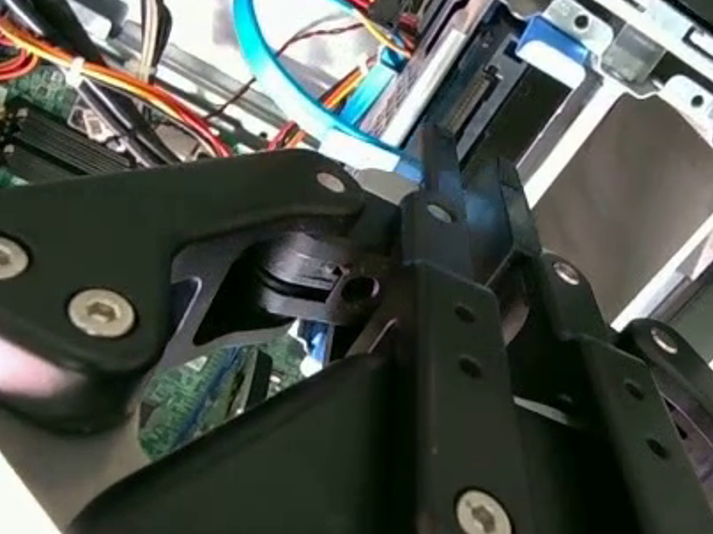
Input: How far into the scene is point x=669, y=400, counting from the camera?
Output: 10.9 cm
Input: Estimate the distance from the camera to point x=122, y=27.
Output: 31.5 cm
Input: Depth reading at point x=59, y=329?
Output: 7.0 cm
Input: Depth of point x=480, y=122 minus depth of point x=283, y=425?
Output: 10.0 cm
